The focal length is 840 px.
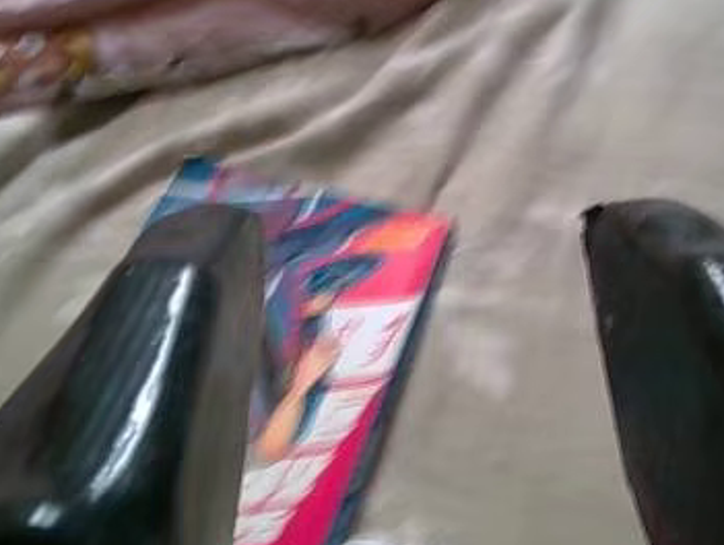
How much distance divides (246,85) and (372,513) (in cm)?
26.8

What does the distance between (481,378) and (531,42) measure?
234 millimetres

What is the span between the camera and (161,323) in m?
0.067

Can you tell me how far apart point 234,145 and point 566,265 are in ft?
0.634

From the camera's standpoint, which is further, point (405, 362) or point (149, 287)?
point (405, 362)

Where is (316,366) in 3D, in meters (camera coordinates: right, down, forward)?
(-0.020, 0.041, 0.374)

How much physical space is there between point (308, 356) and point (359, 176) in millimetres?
118

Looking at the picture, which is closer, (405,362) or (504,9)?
(405,362)

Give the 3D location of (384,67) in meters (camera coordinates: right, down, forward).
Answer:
(0.014, -0.124, 0.495)

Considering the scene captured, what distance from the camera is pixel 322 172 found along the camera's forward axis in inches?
17.82

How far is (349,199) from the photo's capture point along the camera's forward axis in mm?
433

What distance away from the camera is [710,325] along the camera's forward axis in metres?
0.067

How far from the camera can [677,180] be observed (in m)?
0.438

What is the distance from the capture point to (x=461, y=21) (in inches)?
20.30

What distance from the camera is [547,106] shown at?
0.474 metres

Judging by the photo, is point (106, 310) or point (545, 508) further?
point (545, 508)

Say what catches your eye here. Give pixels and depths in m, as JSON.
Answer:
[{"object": "book", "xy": [310, 374], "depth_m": 0.372}]

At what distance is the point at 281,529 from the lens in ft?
1.085
